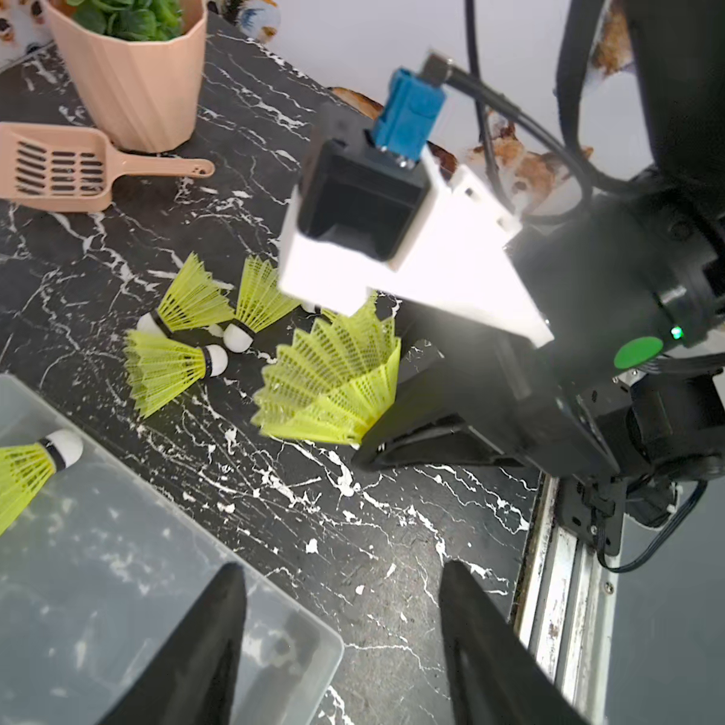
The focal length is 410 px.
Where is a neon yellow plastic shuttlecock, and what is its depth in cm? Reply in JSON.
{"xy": [331, 379], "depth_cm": 18.0}
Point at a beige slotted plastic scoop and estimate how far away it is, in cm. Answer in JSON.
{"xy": [54, 170], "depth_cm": 40.3}
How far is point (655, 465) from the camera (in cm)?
36.1
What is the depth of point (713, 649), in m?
0.40
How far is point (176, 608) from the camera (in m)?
0.29
